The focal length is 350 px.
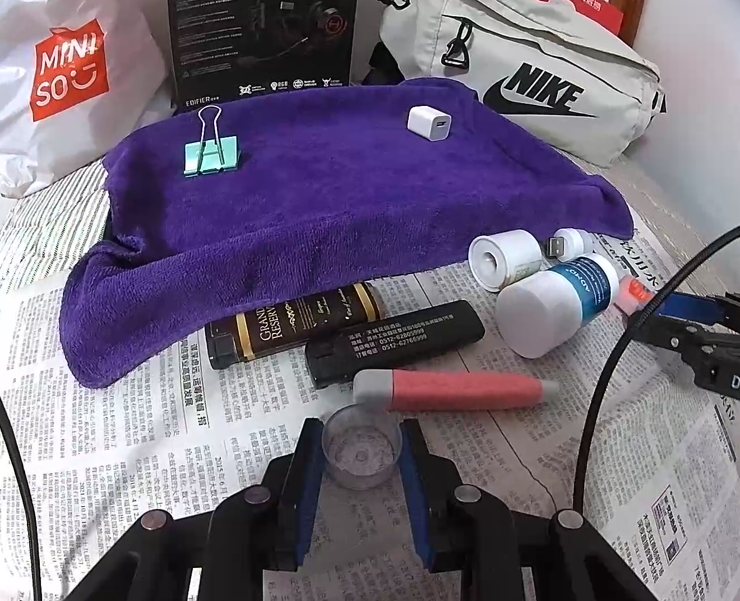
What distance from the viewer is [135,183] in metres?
0.178

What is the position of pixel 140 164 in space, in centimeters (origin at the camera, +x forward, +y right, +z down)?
(19.8, -16.4, -10.5)

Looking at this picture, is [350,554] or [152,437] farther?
[152,437]

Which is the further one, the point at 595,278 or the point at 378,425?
the point at 595,278

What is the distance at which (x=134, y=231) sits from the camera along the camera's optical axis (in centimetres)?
15.8

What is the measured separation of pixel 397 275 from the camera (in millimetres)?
179

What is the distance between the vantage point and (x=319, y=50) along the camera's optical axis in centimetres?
32.6

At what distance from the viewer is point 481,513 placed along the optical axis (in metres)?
0.063

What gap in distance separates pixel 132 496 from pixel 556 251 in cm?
26.4

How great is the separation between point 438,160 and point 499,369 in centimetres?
18.5

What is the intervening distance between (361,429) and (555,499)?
0.276ft

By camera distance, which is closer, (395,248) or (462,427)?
(462,427)

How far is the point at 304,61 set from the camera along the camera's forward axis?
1.092 ft

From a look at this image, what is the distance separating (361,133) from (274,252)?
0.197 metres

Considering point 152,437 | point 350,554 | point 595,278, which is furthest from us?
point 595,278

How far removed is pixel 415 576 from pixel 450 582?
1.3cm

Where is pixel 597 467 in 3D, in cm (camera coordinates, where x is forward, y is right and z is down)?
(11.4, 10.1, 6.9)

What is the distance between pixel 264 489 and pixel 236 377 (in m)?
0.070

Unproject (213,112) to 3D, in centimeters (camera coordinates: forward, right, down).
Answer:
(21.7, -11.6, -14.8)

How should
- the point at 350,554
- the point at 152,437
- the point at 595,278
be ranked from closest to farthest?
the point at 350,554 < the point at 152,437 < the point at 595,278

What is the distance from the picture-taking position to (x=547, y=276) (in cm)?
14.4

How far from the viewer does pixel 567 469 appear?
114mm

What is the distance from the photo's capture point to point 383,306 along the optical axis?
0.539ft
